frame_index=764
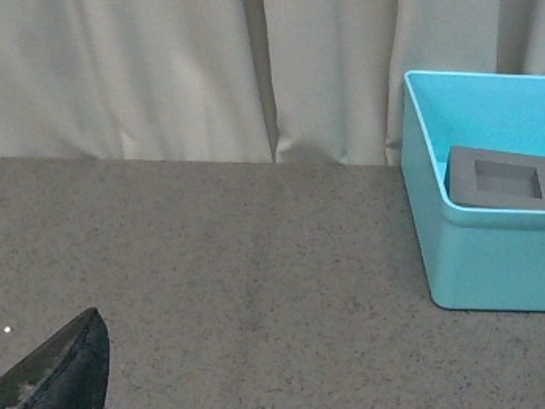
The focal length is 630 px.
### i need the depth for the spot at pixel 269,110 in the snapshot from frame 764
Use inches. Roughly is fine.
Around 25 inches.

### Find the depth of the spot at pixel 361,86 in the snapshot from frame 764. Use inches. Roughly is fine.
Around 25 inches.

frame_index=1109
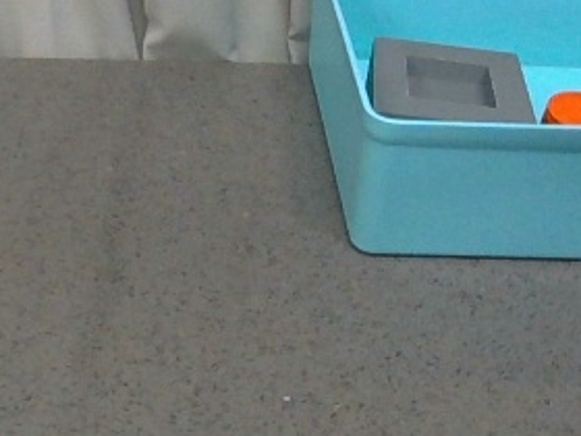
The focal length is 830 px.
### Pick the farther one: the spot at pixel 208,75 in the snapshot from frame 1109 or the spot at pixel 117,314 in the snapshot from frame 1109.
The spot at pixel 208,75 in the snapshot from frame 1109.

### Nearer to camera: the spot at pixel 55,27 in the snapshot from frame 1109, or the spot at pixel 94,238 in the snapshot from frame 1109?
The spot at pixel 94,238 in the snapshot from frame 1109.

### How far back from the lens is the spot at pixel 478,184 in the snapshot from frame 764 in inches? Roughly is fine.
Around 19 inches.

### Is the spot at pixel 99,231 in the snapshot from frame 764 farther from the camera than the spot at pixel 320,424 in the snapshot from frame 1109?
Yes.

